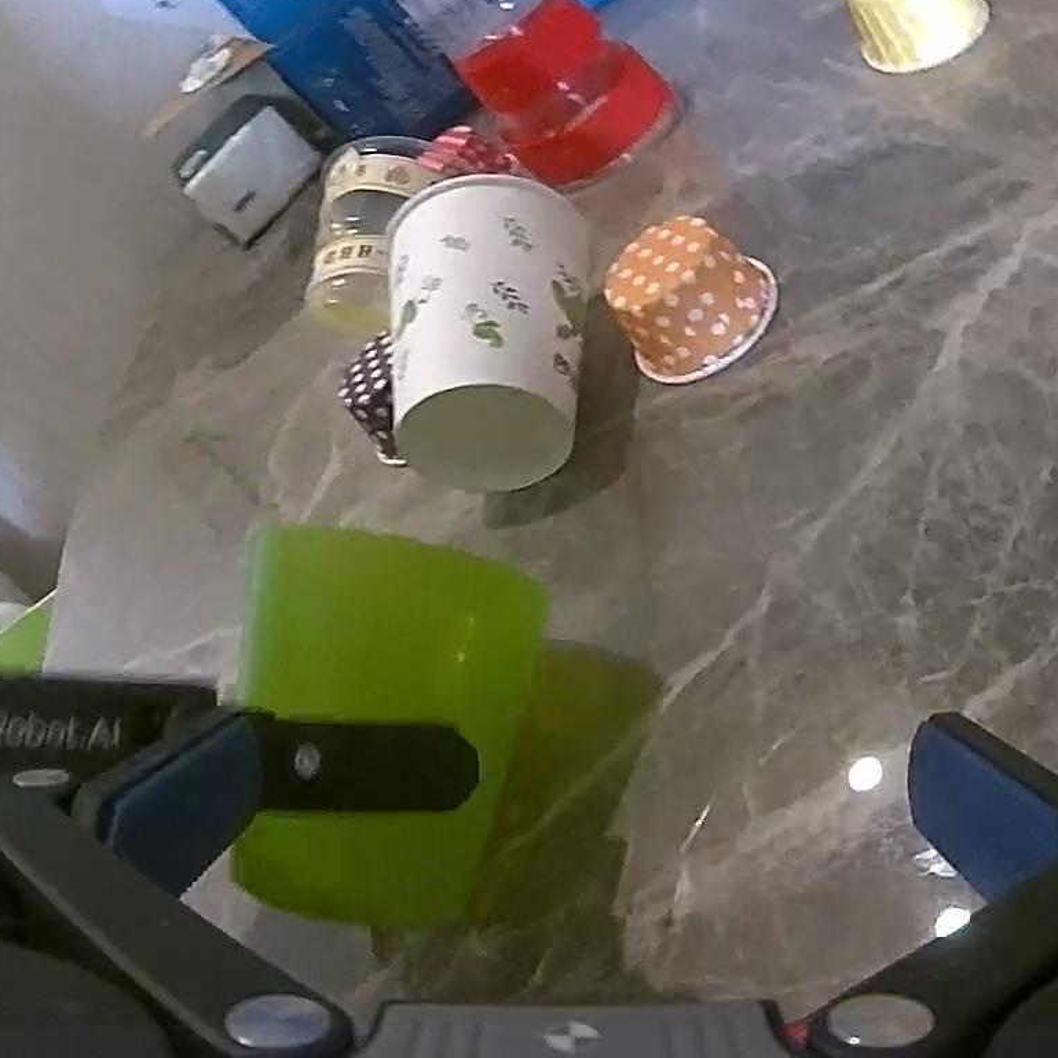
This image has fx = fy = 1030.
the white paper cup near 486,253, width 55mm
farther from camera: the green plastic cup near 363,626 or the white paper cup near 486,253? the white paper cup
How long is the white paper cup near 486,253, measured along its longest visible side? 98mm
